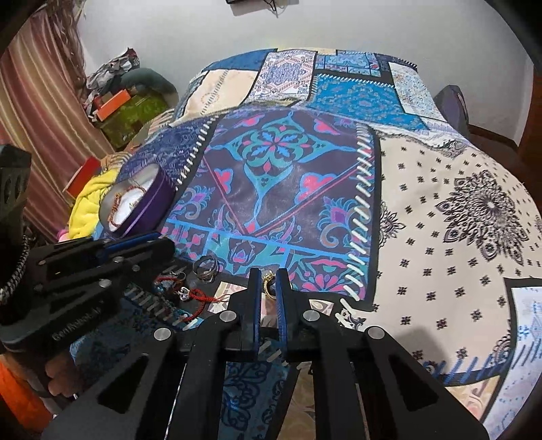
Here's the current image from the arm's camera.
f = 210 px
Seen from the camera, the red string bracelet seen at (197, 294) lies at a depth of 15.2 cm.
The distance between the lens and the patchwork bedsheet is 17.6 cm.
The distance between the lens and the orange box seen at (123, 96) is 103.5 cm.
